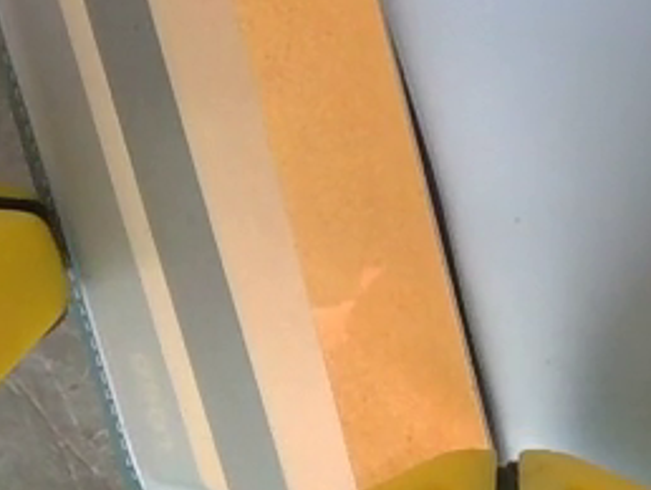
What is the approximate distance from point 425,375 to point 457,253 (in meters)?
0.016

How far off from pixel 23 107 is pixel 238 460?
0.069 m

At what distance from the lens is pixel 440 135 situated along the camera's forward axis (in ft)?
0.328

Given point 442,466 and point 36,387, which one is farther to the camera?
point 36,387

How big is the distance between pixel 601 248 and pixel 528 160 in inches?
0.43

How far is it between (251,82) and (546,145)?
3.9cm

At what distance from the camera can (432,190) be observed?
0.103 meters

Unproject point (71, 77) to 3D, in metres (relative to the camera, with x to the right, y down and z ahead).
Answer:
(-0.036, -0.025, 0.150)

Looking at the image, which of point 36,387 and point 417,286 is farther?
point 36,387

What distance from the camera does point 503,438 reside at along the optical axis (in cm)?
10.9

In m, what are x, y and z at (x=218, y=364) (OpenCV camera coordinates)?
(-0.014, 0.016, 0.140)

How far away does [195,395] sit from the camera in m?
0.148

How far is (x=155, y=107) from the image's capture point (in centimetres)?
13.2

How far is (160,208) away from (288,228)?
27 mm

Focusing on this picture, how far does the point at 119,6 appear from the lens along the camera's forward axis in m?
0.133

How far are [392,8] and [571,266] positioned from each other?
3.1 cm

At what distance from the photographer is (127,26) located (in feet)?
0.434

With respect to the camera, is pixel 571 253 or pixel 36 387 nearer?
pixel 571 253

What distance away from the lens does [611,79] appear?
84mm

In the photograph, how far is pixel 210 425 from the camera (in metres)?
0.147

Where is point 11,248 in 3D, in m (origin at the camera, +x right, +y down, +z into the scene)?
(-0.042, 0.000, 0.145)
